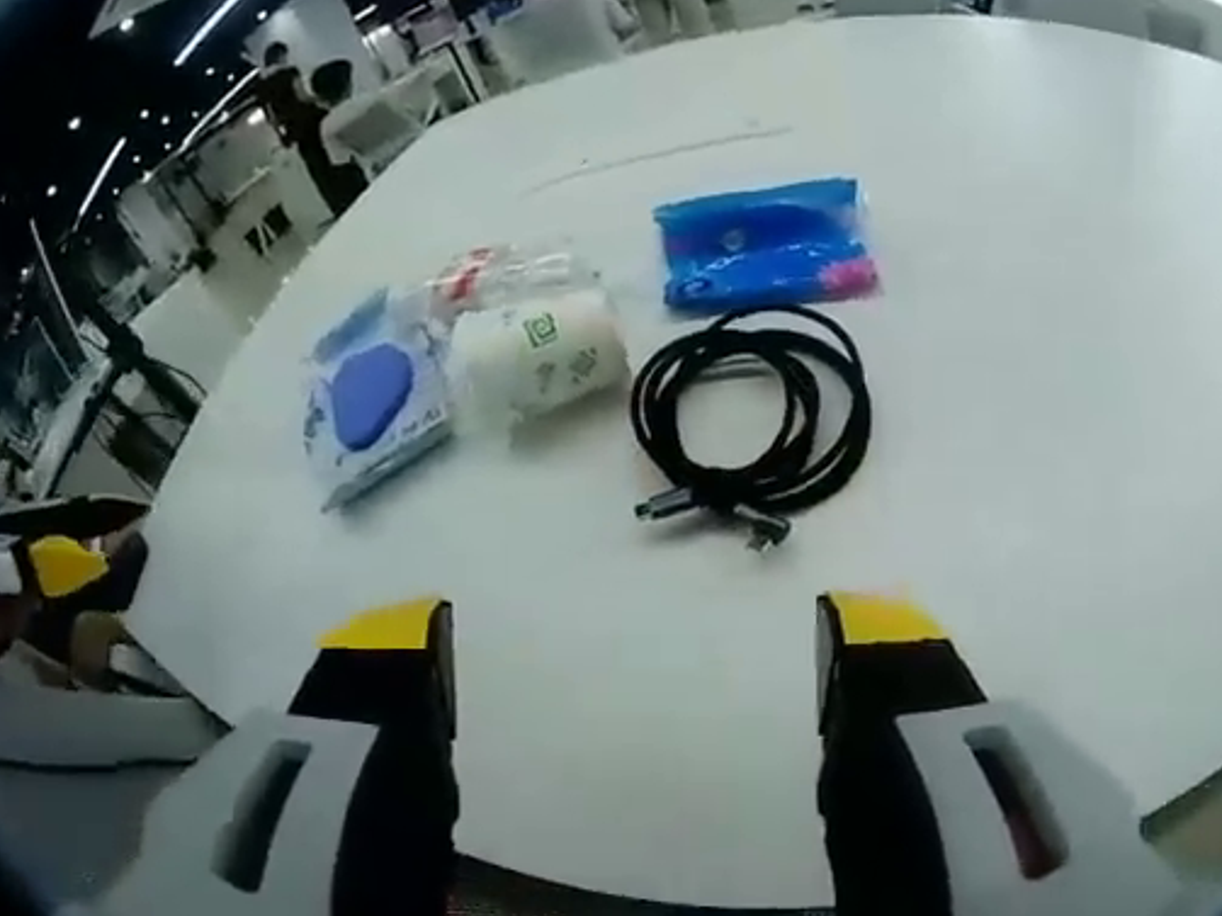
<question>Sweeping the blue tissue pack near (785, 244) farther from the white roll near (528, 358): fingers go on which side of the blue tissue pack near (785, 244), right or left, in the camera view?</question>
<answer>left</answer>
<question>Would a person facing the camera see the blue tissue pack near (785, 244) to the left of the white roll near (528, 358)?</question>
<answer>yes</answer>
